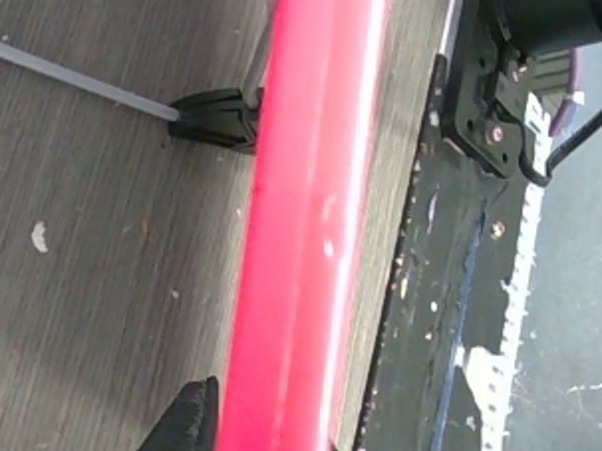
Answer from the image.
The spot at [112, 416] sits 0.31 m from the camera.
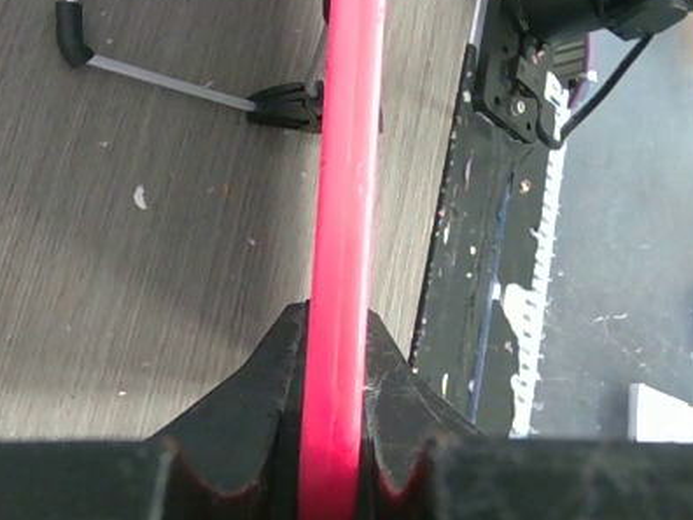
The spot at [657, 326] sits 0.68 m from the camera.
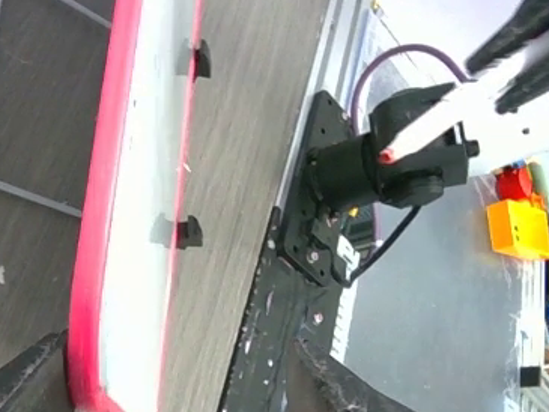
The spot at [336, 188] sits 0.60 m from the camera.
